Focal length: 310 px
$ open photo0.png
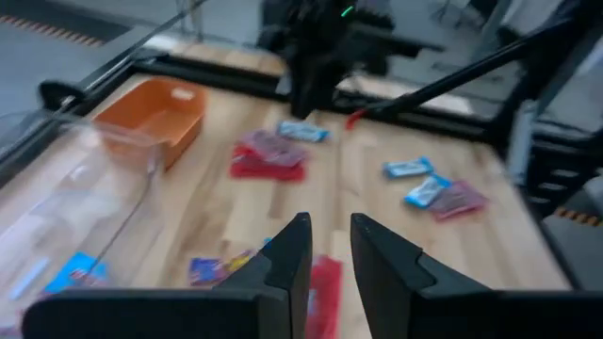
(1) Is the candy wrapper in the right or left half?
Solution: Right
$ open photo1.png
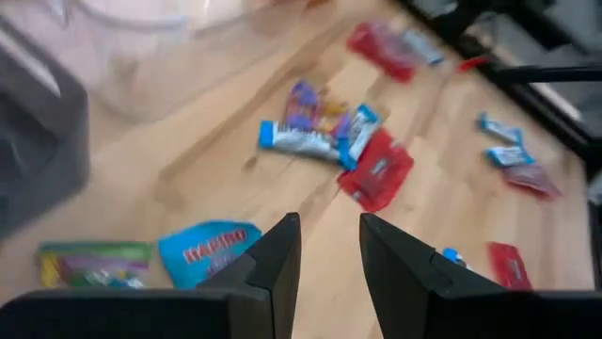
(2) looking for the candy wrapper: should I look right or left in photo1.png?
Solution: Left
